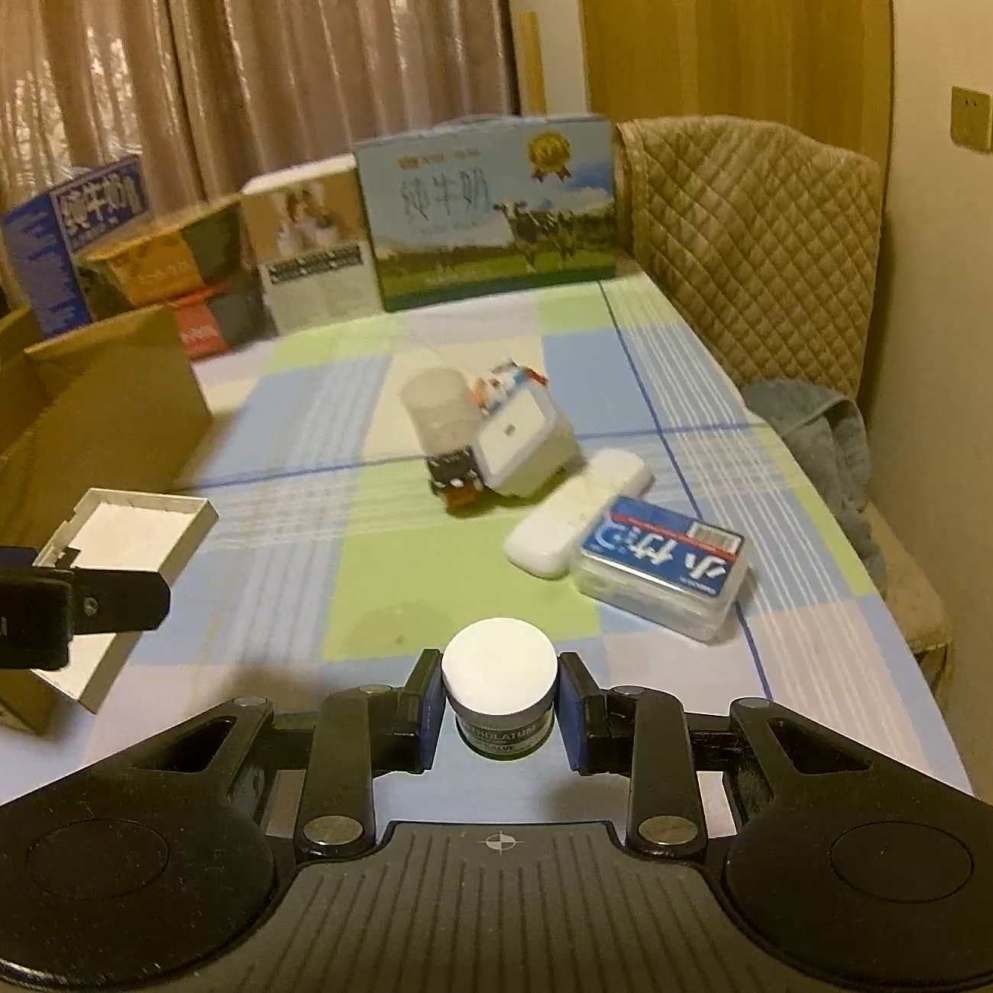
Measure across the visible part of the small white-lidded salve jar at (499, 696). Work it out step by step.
True span: about 3.5 cm
Opposite edges: (499, 617), (499, 758)
Apparent span = 758 - 617 = 141 px
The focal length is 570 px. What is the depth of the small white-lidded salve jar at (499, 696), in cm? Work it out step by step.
Depth = focal length * true span / apparent span = 570 * 3.5 / 141 = 14.1 cm
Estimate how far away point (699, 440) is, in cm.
39.4
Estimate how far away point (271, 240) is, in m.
0.534
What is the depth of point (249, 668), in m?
0.287
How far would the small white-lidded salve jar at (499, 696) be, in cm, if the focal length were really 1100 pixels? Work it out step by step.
Depth = focal length * true span / apparent span = 1100 * 3.5 / 141 = 27.3 cm
